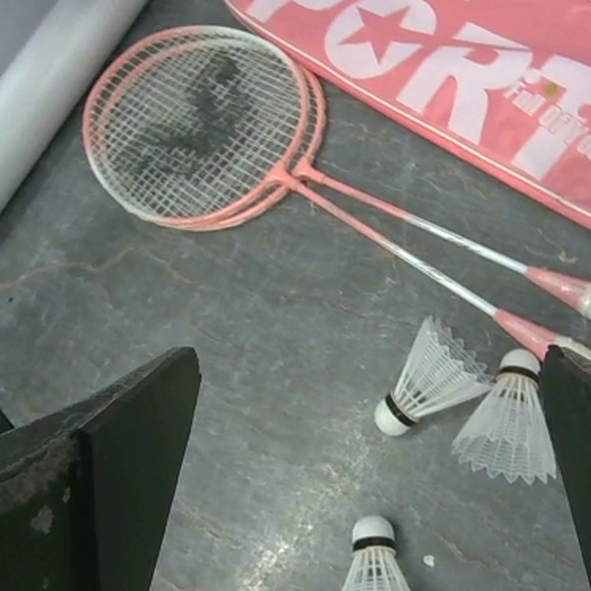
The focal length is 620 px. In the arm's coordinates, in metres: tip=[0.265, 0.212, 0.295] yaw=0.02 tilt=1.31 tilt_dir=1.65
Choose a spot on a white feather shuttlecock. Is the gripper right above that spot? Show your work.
White feather shuttlecock: at (440, 375)
Where the gripper would land: (479, 489)
Offset right in the image ~ -0.015 m
Offset up in the image ~ 0.063 m
Image right, in the arm's axes = (cos(yaw), sin(yaw)) = (cos(0.02), sin(0.02)) = (1.000, 0.020)
Image up, in the arm's axes = (-sin(yaw), cos(yaw)) = (-0.020, 1.000)
Move = offset right * image right + offset up * image up = -0.015 * (1.000, 0.020) + 0.063 * (-0.020, 1.000) = (-0.016, 0.063) m
New position = tip + move = (0.265, 0.212) + (-0.016, 0.063) = (0.249, 0.275) m
Length of the move = sqrt((-0.016)**2 + 0.063**2) = 0.065 m
Lined up (within 0.02 m)? 0.065 >= 0.02, so no
